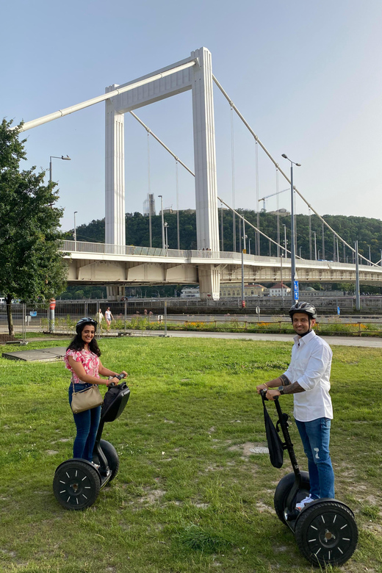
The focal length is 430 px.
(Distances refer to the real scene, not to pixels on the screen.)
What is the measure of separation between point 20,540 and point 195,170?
41383 mm

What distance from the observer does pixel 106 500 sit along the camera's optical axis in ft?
12.7

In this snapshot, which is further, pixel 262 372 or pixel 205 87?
pixel 205 87

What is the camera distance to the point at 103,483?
12.7 feet

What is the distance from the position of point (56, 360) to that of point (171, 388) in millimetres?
5531

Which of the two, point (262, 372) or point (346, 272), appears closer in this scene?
point (262, 372)

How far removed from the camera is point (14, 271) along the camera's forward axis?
16.4m

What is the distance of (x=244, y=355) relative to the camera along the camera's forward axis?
43.6 feet

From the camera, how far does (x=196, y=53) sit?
43562mm

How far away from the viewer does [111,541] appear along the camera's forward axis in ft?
10.4

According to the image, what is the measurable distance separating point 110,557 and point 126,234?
69144mm

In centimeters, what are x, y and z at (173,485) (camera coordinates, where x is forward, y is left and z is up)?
(412, 17, -191)

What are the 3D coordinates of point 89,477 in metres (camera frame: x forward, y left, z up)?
(3.69, 0.87, -1.64)

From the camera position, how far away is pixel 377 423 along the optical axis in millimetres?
6125

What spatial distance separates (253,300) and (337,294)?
120 feet

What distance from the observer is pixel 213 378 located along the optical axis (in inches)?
380

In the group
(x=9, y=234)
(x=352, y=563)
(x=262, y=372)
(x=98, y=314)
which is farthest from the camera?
(x=98, y=314)

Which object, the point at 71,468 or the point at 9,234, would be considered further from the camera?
the point at 9,234

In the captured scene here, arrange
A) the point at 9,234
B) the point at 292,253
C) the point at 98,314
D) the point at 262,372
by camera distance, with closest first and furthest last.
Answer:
the point at 262,372, the point at 9,234, the point at 98,314, the point at 292,253

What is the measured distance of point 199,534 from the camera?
10.6 feet

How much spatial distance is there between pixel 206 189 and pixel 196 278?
8.62 m

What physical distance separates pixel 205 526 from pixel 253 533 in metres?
0.38

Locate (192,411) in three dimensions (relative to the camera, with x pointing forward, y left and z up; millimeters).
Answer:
(6852, -29, -1980)
